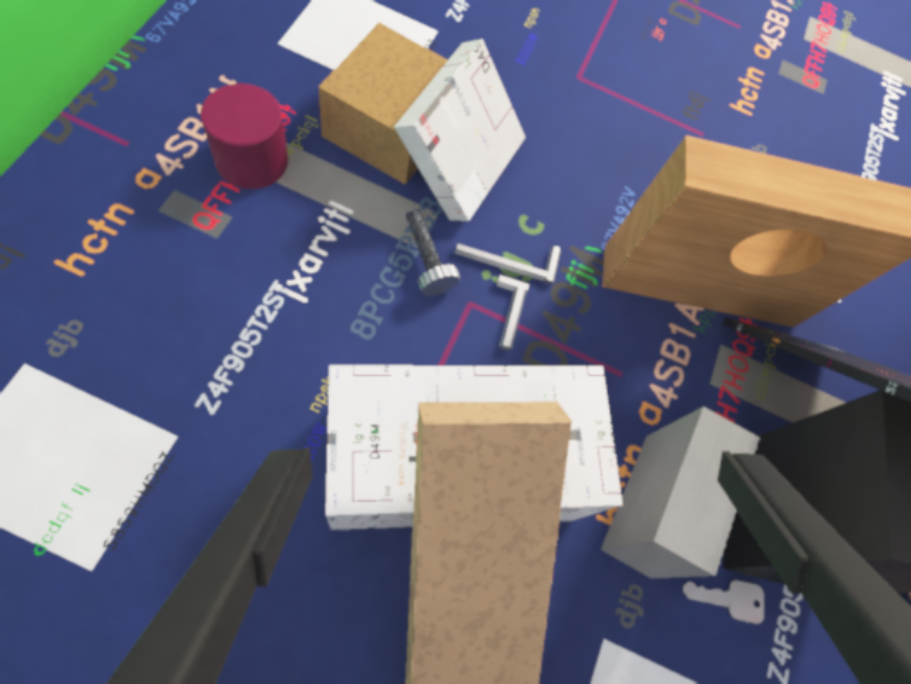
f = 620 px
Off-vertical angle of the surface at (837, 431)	0°
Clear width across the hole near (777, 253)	5 cm
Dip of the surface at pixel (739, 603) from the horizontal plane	0°
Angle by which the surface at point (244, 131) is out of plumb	90°
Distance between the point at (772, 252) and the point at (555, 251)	12 cm
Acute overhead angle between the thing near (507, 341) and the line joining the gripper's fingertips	75°
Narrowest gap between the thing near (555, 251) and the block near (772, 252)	3 cm
